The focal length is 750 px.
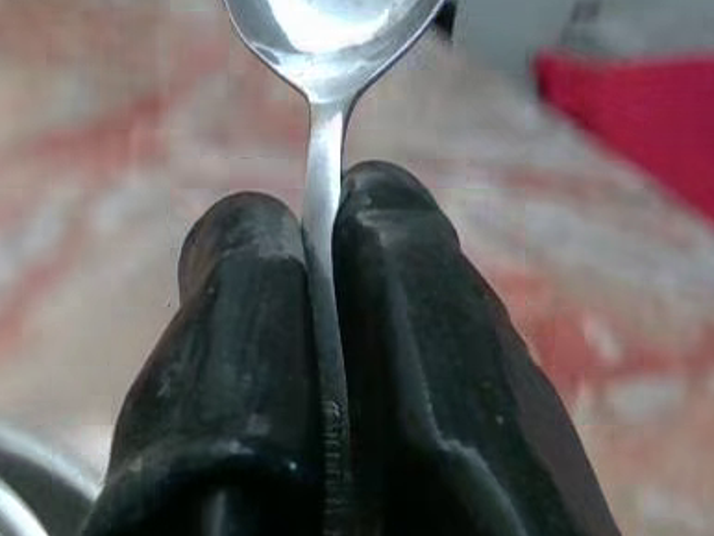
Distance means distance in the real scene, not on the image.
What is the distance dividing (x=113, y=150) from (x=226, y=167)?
64mm

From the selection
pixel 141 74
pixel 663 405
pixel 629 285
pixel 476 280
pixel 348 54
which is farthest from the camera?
pixel 141 74

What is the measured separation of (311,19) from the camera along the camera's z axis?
0.118 metres

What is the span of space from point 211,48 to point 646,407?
0.384 meters

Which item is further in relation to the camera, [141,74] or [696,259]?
[141,74]

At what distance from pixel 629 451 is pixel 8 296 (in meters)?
0.251

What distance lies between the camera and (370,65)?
0.378 ft

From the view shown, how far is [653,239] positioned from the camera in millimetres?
401

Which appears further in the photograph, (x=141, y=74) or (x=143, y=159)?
(x=141, y=74)

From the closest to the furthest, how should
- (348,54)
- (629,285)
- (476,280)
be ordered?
(476,280) < (348,54) < (629,285)

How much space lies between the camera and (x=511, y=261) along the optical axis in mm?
366

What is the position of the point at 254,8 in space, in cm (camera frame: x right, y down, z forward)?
(-1.7, -4.3, 12.0)

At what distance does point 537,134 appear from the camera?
1.595 ft

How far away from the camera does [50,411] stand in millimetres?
250

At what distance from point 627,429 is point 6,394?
23.0cm

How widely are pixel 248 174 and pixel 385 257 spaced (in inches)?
12.92

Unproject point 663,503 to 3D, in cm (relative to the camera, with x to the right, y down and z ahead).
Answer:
(10.4, 8.1, 26.2)

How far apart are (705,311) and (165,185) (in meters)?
0.268

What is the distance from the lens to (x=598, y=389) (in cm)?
30.3

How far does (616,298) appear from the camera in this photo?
354 millimetres

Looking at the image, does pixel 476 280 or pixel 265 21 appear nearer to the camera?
pixel 476 280

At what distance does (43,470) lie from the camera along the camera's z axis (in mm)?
210

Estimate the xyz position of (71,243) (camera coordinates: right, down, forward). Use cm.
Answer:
(-13.2, -1.1, 33.0)
